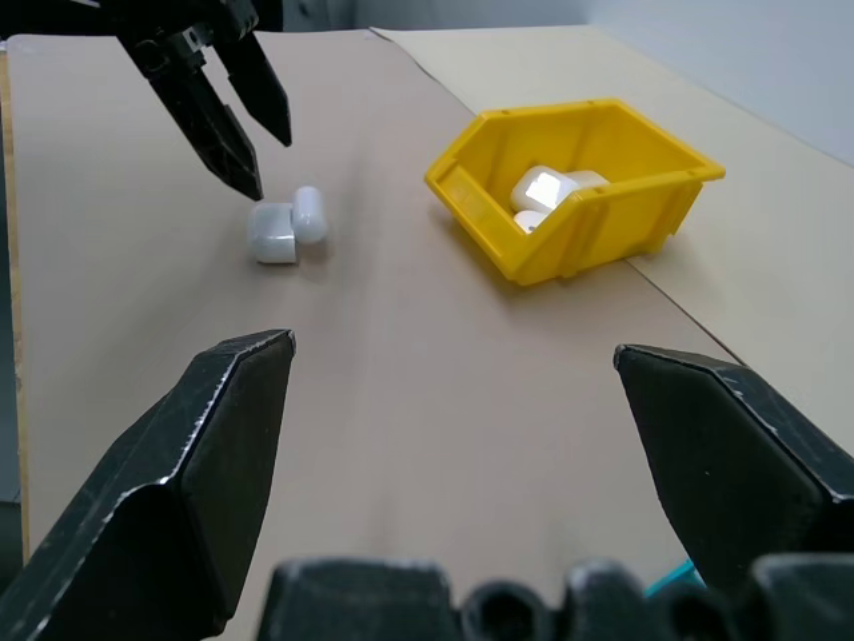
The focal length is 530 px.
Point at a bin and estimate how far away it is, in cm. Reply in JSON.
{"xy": [621, 219], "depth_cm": 33.2}
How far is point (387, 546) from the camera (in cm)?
21.5
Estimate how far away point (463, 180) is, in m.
0.351
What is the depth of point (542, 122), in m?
0.387
